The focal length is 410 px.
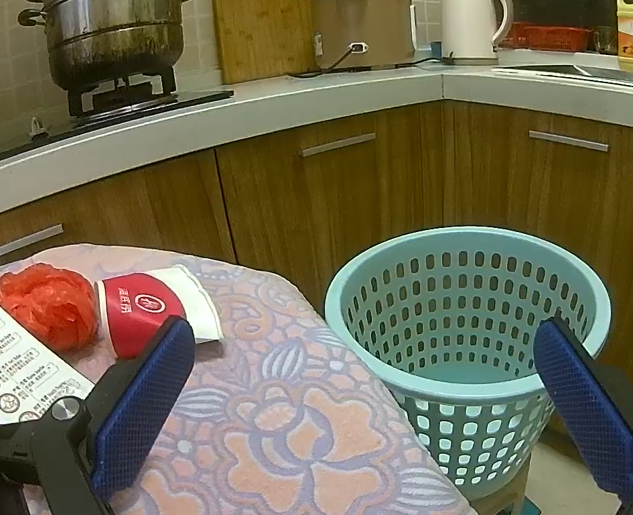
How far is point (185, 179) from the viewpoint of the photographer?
520 millimetres

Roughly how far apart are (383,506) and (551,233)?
0.620 metres

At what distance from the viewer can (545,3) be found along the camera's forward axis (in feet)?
3.056

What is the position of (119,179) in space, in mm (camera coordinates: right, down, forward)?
(-249, -90, 469)

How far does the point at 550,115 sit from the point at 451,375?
427 millimetres

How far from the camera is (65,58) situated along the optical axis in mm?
559

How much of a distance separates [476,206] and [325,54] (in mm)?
512

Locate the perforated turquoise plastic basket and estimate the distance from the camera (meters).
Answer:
(466, 310), 0.501 meters

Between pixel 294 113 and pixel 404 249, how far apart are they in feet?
0.836

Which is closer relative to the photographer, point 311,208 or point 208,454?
point 208,454

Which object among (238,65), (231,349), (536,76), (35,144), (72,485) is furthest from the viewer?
(238,65)

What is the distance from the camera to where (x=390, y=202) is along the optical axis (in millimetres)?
747

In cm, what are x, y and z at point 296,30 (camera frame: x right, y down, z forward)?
(-7.2, -64.2, 105.2)

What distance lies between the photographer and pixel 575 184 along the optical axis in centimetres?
55.4

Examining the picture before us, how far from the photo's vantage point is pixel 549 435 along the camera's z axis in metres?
0.783

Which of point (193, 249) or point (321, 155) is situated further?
point (321, 155)

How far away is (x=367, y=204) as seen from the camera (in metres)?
0.713

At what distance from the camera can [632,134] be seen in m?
0.435
